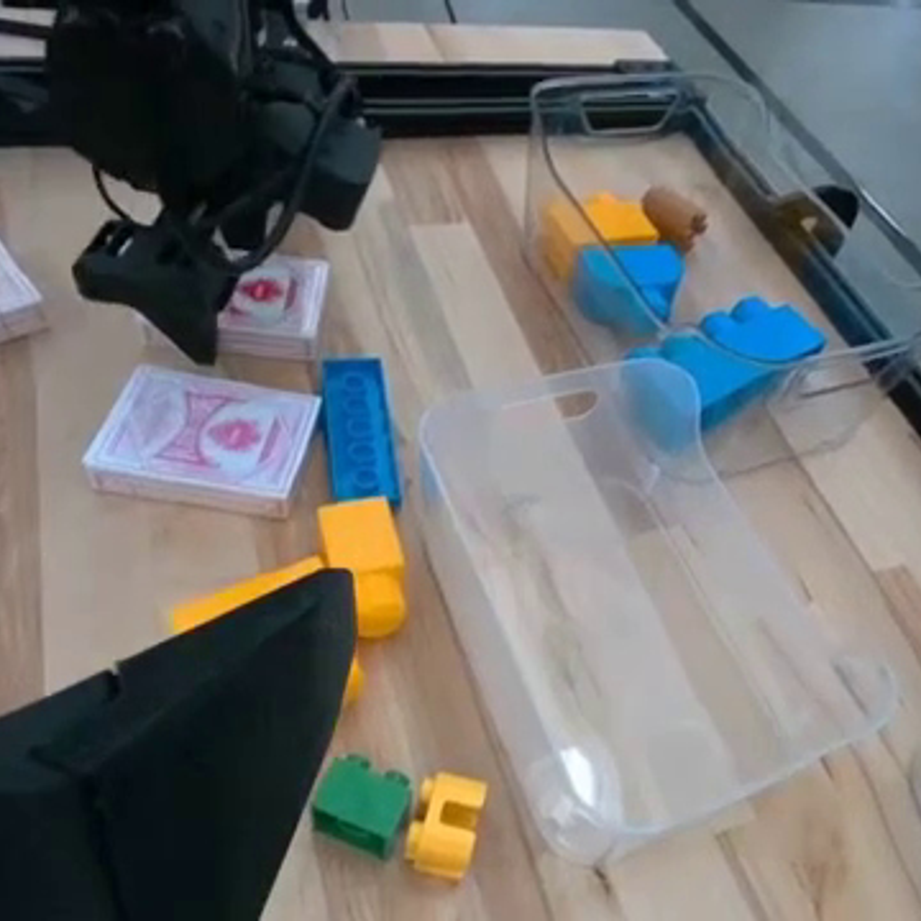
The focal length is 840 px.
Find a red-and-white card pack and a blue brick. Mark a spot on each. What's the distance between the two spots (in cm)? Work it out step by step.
Red-and-white card pack: at (205, 436), depth ≈ 40.1 cm
Blue brick: at (364, 472), depth ≈ 41.3 cm
Offset in the image plane ≈ 7.6 cm
Depth offset = 41.3 − 40.1 = 1.2 cm
Straight-line distance = √(offset in the image plane² + depth offset²) = √(7.6² + 1.2²) = 7.7 cm
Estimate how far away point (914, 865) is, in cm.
36.2
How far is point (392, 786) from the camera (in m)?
0.310
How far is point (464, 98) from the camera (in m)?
0.663
